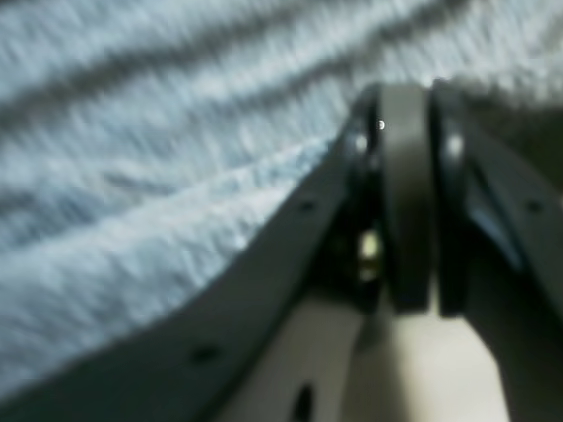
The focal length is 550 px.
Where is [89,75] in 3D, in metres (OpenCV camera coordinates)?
(-0.068, -0.051, 0.223)

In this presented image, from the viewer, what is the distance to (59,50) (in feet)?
0.74

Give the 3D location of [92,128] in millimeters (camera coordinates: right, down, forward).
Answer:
(-66, -31, 223)

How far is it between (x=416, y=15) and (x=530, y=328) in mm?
155

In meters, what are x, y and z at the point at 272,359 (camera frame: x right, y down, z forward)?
(0.000, 0.016, 0.063)

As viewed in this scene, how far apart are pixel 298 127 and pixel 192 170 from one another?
0.04 m

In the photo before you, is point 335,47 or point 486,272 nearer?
point 486,272

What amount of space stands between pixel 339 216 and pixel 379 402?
116 mm

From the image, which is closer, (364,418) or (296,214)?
(296,214)

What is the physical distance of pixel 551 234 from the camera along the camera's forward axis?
0.07m

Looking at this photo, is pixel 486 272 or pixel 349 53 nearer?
pixel 486 272

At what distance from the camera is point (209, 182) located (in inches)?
8.31

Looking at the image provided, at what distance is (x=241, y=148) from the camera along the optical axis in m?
0.21

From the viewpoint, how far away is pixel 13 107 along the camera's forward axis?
22.8 centimetres

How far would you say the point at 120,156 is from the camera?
0.725 feet

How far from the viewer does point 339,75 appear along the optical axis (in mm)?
200

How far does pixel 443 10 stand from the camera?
7.54 inches

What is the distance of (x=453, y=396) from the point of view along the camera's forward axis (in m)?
0.18

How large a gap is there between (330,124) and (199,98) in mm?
50
